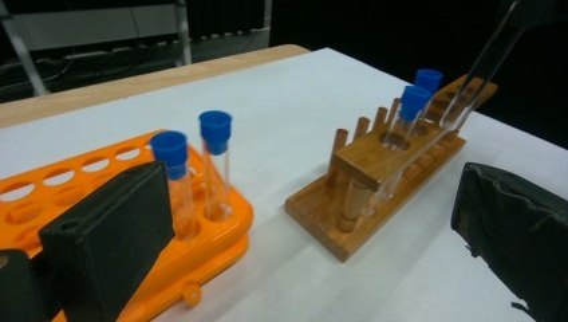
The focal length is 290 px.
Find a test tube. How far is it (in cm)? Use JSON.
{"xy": [216, 120], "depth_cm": 14.7}
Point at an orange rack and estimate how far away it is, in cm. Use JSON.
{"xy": [40, 192], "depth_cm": 18.3}
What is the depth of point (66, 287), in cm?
5.6
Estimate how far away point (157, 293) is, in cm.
16.3
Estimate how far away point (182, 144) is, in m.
0.131
